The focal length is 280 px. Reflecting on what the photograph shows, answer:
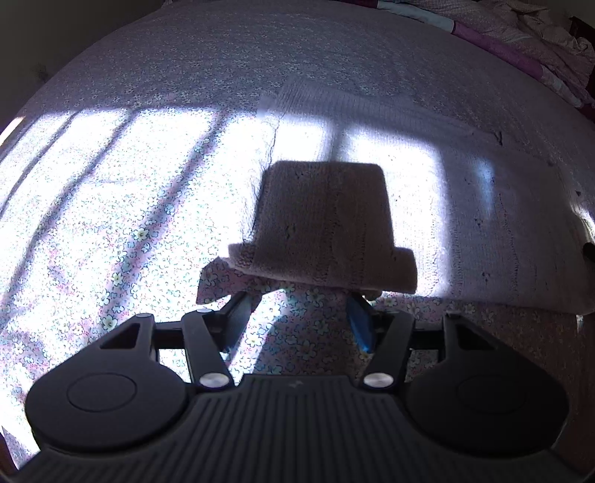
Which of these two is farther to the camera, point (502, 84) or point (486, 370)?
point (502, 84)

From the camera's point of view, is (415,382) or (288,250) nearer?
(415,382)

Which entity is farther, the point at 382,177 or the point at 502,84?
the point at 502,84

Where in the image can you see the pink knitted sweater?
[372, 193]

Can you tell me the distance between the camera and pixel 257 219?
199 millimetres

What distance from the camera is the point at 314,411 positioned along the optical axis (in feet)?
0.165

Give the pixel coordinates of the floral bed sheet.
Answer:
[111, 223]

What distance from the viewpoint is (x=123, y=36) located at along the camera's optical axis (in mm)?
441

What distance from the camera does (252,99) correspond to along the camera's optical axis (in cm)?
28.5

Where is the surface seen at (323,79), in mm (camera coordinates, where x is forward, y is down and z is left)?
(323, -203, -34)

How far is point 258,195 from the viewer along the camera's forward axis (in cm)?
21.1

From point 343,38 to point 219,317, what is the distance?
533 mm

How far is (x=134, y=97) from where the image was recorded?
286 mm

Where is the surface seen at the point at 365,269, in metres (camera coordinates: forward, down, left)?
(0.181, 0.023, -0.045)

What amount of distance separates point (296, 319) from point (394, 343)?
98mm

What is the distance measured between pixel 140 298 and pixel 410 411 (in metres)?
0.177

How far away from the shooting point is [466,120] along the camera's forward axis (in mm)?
321

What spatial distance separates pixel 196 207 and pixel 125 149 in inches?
4.80

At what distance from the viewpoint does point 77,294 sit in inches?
6.22
